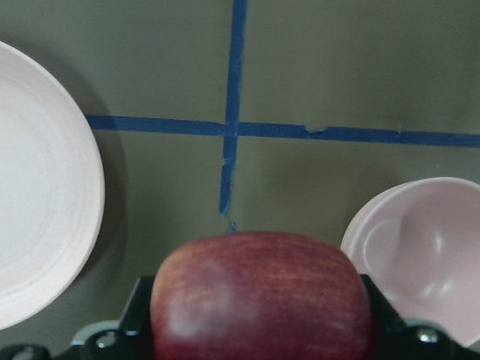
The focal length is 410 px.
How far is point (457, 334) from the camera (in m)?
0.284
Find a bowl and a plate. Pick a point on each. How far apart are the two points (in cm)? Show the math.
Bowl: at (430, 252), depth ≈ 31.7 cm
Plate: at (10, 182), depth ≈ 28.1 cm
Difference in the image plane ≈ 31.1 cm
Depth difference = 31.7 - 28.1 = 3.6 cm
Distance = sqrt(difference in the image plane^2 + depth difference^2) = sqrt(31.1^2 + 3.6^2) = 31.3 cm
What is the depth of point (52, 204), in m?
0.285
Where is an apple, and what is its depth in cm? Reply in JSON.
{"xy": [261, 318], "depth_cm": 11.5}
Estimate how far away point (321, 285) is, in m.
0.122
